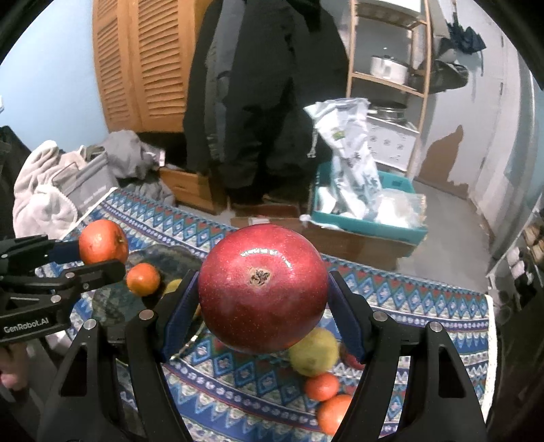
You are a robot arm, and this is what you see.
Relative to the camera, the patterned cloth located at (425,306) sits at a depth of 28.9 centimeters.
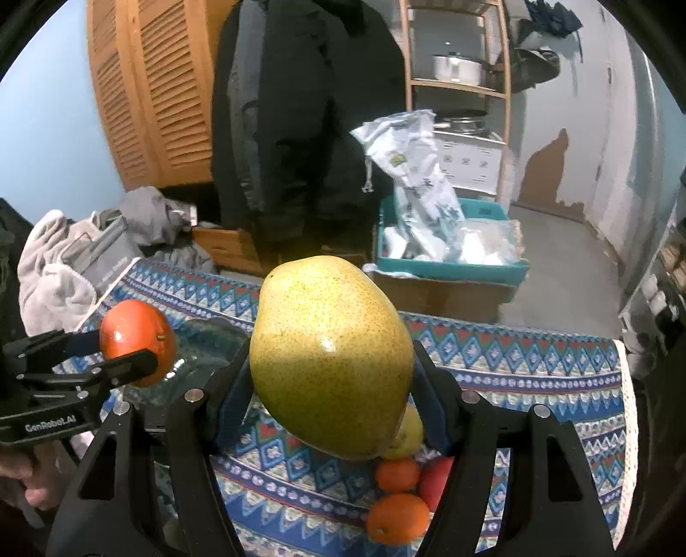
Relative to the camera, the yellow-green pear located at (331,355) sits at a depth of 7.8 centimeters.
